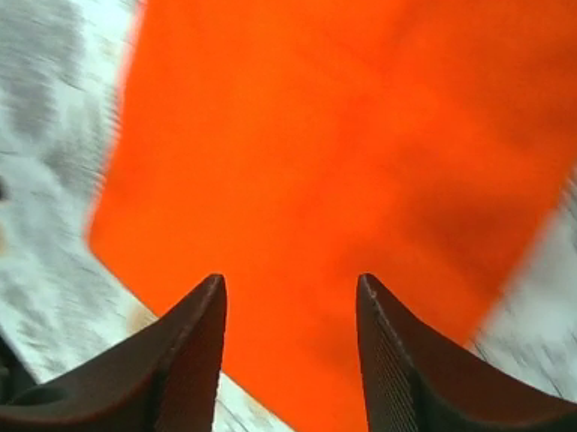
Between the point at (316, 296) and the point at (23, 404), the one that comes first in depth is the point at (23, 404).
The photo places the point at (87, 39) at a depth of 32.5 centimeters.
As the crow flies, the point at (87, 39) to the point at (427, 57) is 21.2 centimeters.
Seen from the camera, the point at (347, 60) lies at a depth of 20.9 centimeters.
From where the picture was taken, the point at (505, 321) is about 20.2 centimeters away.
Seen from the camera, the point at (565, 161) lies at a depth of 17.3 centimeters.
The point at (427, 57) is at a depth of 18.9 centimeters.
